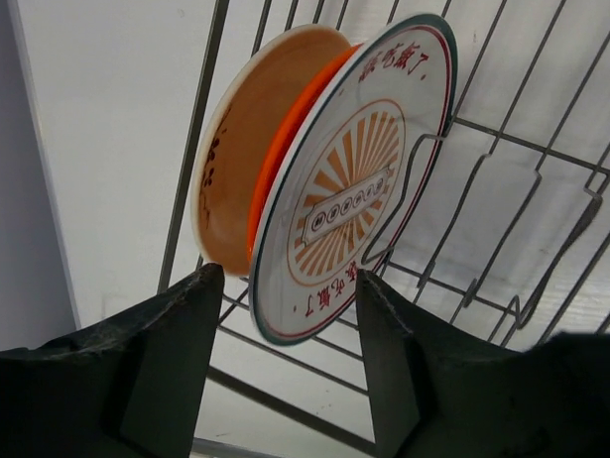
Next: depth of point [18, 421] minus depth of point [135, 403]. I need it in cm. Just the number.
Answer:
-2.6
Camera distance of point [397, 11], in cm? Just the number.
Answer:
25.8
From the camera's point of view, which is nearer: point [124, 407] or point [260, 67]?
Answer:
point [124, 407]
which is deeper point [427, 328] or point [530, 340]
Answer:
point [530, 340]
